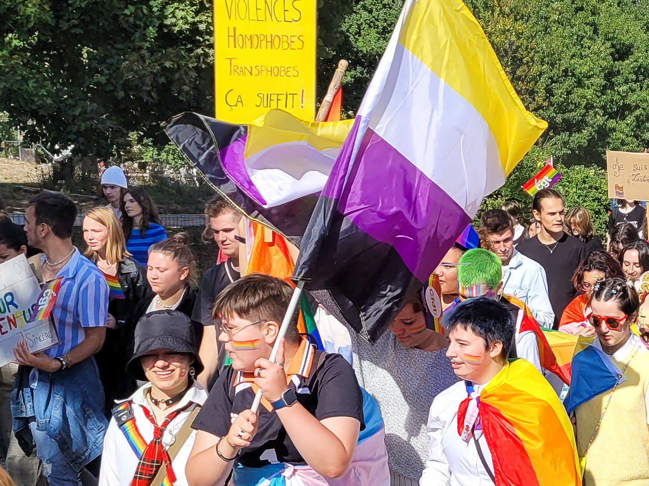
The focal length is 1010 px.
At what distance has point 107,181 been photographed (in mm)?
8488

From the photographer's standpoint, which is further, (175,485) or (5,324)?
(5,324)

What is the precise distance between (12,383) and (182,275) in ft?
4.59

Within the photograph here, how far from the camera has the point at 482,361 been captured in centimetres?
345

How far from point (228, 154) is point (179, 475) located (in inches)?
62.6

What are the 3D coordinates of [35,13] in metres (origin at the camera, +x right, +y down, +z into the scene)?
(-3.80, -3.01, 13.06)

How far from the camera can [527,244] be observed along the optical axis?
27.5 ft

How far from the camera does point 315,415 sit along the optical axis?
3100 mm

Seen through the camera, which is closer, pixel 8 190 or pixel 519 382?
pixel 519 382

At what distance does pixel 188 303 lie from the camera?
5259 mm

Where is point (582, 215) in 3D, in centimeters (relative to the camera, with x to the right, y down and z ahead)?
(244, -26, 968)

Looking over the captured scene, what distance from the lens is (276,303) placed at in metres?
3.24

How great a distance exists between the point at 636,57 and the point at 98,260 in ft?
106

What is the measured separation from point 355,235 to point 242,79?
326cm

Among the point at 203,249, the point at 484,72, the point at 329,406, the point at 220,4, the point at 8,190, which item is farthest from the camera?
the point at 8,190

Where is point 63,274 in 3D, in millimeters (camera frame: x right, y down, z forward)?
(-1293, 157, 4964)

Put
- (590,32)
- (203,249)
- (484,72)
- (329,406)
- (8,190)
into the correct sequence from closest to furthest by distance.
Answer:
1. (329,406)
2. (484,72)
3. (203,249)
4. (8,190)
5. (590,32)

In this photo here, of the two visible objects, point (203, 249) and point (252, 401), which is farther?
point (203, 249)

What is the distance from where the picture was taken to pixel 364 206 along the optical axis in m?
3.50

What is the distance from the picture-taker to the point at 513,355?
11.6 feet

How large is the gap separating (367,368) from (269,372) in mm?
1499

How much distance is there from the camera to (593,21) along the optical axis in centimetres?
3632

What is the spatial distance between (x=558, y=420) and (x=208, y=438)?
1.17 meters
